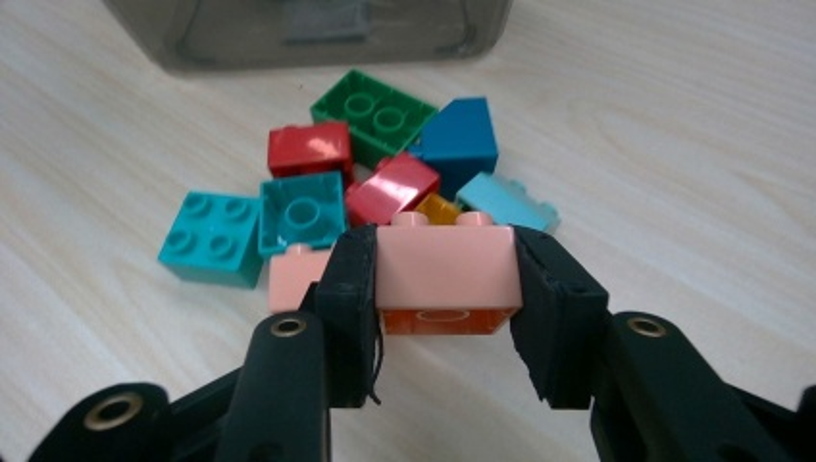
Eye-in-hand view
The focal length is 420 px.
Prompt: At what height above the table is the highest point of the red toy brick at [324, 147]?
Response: ~1.3 inches

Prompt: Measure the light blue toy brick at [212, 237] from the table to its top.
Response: ~0.9 inches

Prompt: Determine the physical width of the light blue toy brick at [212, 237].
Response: ~1.2 inches

